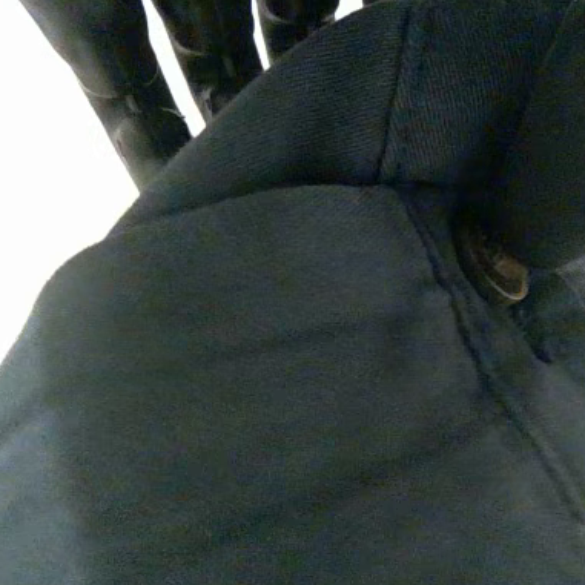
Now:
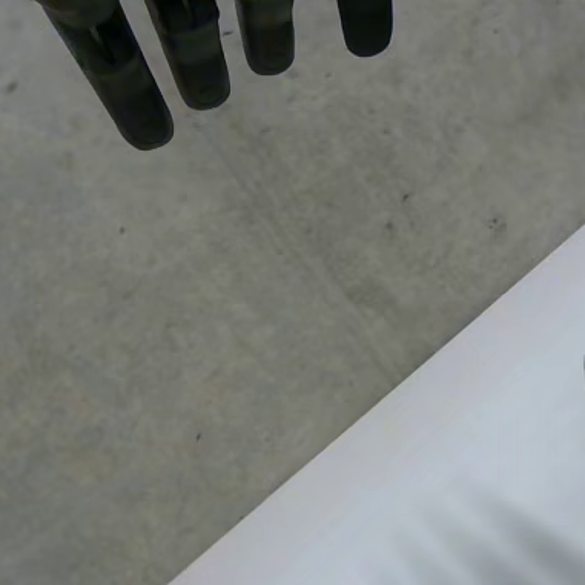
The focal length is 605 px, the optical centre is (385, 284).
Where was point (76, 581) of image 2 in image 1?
out of view
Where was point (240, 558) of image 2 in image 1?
out of view
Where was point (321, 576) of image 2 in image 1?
out of view
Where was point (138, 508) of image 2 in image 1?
out of view
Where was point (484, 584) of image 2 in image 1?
out of view
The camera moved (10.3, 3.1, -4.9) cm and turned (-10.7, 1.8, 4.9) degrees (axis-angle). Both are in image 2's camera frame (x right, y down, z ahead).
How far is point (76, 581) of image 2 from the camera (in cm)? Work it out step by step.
In image 1: out of view, so can't triangulate
Depth ≈ 60.0 cm
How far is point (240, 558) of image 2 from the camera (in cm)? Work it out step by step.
In image 1: out of view, so can't triangulate
Depth ≈ 55.7 cm
